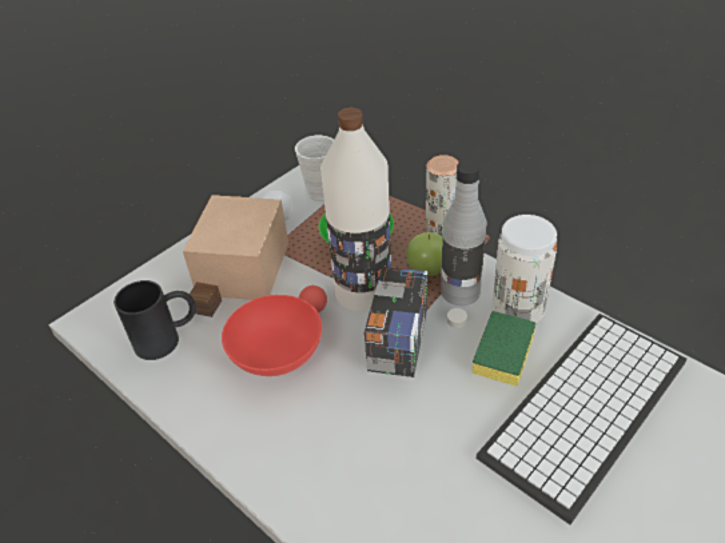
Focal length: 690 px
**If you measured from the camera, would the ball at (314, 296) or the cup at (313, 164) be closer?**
the ball

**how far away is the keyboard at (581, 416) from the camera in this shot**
86.2 cm

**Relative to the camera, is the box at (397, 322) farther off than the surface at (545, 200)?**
no

